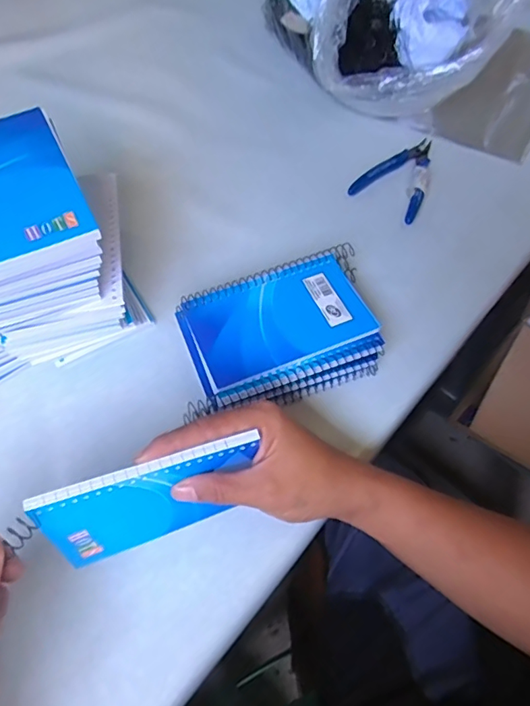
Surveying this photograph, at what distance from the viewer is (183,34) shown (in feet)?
2.079

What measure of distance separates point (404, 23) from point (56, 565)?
59.8cm

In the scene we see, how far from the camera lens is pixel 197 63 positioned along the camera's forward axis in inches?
23.94

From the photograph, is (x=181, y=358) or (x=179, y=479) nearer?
(x=179, y=479)

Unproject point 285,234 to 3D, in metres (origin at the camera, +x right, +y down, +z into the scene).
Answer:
(0.019, -0.113, 0.478)

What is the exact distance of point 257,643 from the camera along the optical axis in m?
0.997

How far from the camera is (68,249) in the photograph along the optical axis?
0.302m

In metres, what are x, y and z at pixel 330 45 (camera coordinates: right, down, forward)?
(0.064, -0.301, 0.495)

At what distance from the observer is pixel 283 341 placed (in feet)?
1.219

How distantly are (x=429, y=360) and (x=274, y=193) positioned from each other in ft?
0.740

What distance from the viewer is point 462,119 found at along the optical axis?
0.749 meters

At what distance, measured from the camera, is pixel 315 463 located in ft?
0.984

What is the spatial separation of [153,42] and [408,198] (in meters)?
0.392

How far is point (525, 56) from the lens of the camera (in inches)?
25.14

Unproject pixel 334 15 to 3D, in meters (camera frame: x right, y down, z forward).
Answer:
(0.065, -0.319, 0.477)

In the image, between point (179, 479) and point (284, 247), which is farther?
point (284, 247)

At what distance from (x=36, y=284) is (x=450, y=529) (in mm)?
296

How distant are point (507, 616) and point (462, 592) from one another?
0.092ft

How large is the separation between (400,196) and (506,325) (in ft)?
1.016

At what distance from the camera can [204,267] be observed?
1.489ft

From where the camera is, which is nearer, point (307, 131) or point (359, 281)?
point (359, 281)

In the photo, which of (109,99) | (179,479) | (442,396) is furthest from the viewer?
(442,396)

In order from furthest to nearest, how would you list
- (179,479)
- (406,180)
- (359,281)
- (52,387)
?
1. (406,180)
2. (359,281)
3. (52,387)
4. (179,479)
